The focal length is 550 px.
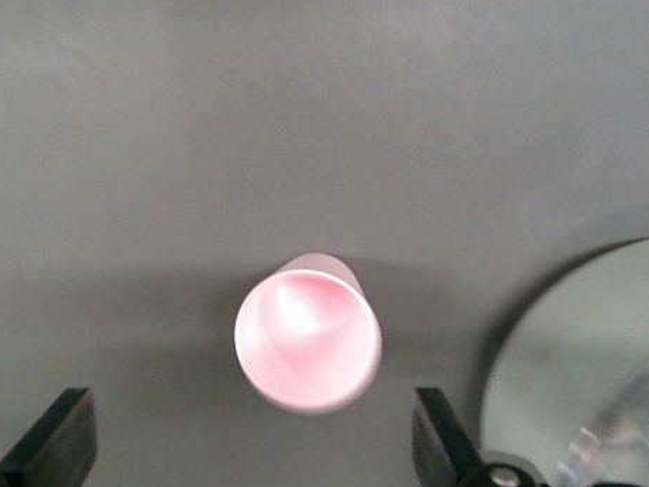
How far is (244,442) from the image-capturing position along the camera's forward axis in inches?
15.29

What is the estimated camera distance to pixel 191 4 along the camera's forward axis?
332 mm

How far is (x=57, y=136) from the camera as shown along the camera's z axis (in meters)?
0.35

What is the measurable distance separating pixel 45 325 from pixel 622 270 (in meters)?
0.37

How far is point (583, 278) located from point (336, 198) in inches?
5.91

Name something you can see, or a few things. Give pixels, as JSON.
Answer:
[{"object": "cup", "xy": [308, 339]}]

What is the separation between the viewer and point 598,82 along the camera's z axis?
0.34 metres

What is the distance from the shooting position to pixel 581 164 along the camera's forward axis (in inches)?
13.60

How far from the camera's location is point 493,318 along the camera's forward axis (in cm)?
36.6

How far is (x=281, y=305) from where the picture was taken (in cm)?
31.8

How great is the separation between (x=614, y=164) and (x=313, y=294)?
200mm

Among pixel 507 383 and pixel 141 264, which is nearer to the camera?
pixel 507 383

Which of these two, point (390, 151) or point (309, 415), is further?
point (309, 415)

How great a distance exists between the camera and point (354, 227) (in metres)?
0.36

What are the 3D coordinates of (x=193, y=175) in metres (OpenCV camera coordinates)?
(-0.086, -0.045, 0.353)

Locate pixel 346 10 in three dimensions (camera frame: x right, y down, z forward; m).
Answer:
(0.013, -0.144, 0.331)

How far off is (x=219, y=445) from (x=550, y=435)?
0.22m

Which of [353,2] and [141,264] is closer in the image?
[353,2]
